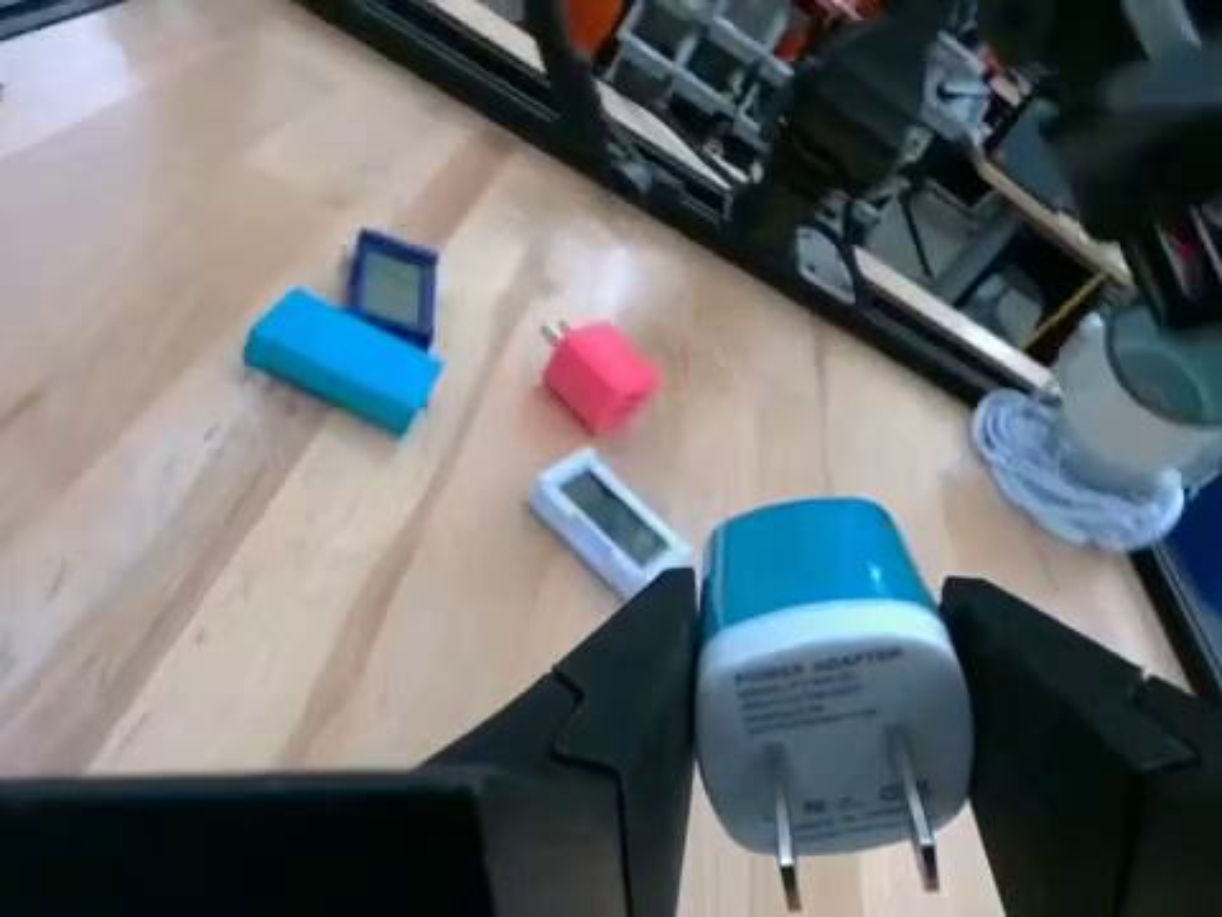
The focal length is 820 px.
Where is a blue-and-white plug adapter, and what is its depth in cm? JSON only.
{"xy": [828, 658], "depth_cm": 8.2}
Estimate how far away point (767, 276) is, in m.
0.594
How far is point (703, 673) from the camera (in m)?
0.084
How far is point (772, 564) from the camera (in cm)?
9.6
